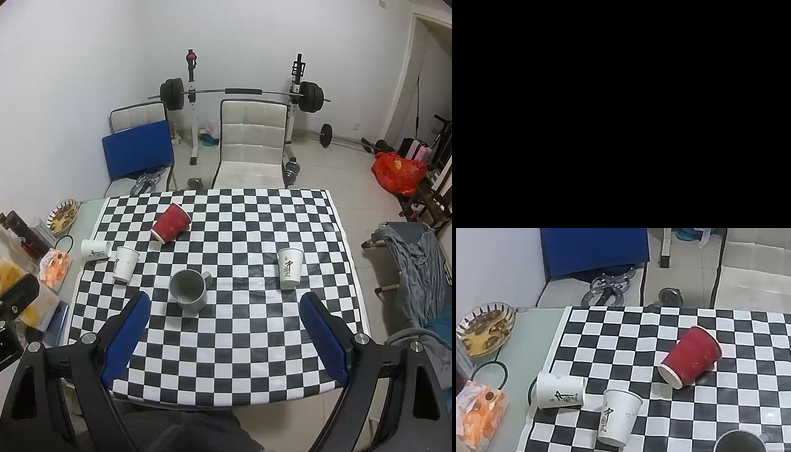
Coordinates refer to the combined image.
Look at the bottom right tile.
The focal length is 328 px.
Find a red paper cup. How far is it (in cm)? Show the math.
Position in the image: (691, 356)
Edges: (668, 384), (711, 335)
Size in pixels = sqrt((711 - 668)**2 + (384 - 335)**2) = 65 px
Real size ~ 12.7 cm
Depth = focal length * real size / size in pixels = 328 * 12.7 / 65 = 64.1 cm
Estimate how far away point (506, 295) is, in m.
1.01
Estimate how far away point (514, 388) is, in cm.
66.5
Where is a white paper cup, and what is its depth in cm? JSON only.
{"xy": [558, 391], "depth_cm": 59.1}
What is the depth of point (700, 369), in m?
0.64
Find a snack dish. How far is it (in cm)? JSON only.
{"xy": [485, 328], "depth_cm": 75.0}
